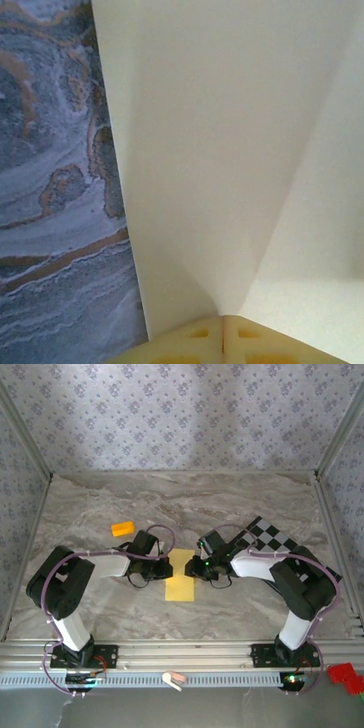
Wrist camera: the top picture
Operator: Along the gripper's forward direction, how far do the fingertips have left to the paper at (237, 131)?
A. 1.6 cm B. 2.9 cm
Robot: A. 1.6 cm
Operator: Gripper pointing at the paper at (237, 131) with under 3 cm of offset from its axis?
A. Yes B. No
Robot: B. No
